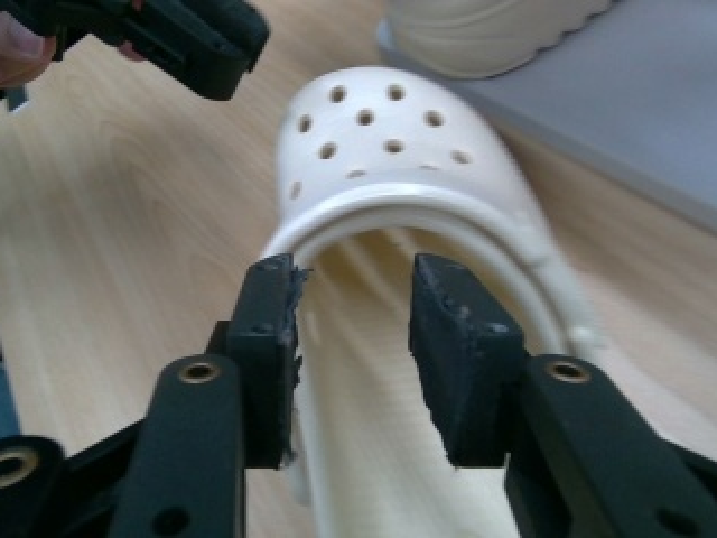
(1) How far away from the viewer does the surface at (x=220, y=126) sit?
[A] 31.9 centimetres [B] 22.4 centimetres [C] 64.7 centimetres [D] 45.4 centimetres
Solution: A
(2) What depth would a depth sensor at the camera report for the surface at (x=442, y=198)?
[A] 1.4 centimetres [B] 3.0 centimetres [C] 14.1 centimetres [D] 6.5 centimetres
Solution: C
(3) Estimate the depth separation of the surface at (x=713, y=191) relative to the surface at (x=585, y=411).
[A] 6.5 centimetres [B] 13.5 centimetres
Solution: B
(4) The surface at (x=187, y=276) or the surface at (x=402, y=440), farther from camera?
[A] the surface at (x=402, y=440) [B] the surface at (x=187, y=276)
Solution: B
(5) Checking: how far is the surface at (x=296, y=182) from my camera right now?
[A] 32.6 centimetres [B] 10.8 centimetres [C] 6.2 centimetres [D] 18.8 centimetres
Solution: D
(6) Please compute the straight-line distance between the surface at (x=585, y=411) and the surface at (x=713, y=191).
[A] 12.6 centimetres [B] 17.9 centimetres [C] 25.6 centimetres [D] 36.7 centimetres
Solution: B
